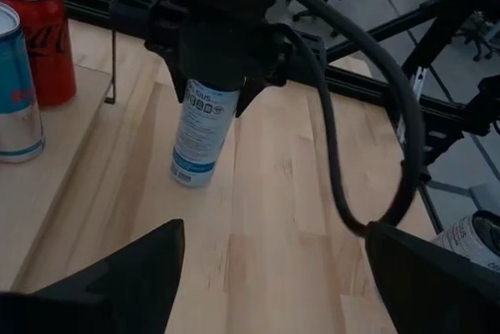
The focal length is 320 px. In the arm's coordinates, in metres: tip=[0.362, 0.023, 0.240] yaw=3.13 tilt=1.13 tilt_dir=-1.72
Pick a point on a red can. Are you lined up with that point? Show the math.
Red can: pixel (39, 45)
Spot straight below the gripper: below the picture
Offset right in the picture ≈ -0.200 m
Offset up in the picture ≈ 0.244 m
Picture right, in the arm's axes = (cos(yaw), sin(yaw)) = (cos(3.13), sin(3.13)) = (-1.000, 0.012)
Picture up, in the arm's axes = (-sin(yaw), cos(yaw)) = (-0.012, -1.000)
Move = offset right × picture right + offset up × picture up = -0.200 × (-1.000, 0.012) + 0.244 × (-0.012, -1.000) = (0.197, -0.246) m
New position = tip + move = (0.362, 0.023) + (0.197, -0.246) = (0.559, -0.223) m
Length of the move = √(0.197² + (-0.246)²) = 0.315 m
Lined up (within 0.02 m)? 0.315 ≥ 0.02, so no
